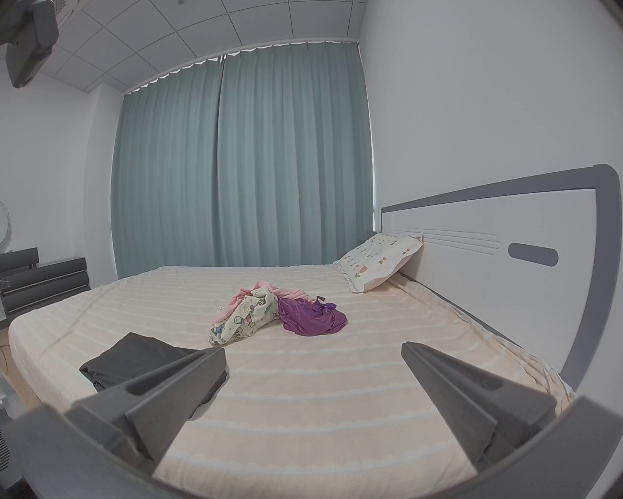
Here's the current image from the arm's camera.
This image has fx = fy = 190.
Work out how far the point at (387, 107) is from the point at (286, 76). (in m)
roughly 1.25 metres
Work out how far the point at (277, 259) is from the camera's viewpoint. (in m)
roughly 1.94 metres
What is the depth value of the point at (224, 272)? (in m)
roughly 1.41 metres
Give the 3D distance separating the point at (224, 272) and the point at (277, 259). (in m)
roughly 0.63 metres
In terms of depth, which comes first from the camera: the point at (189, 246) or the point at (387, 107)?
the point at (387, 107)
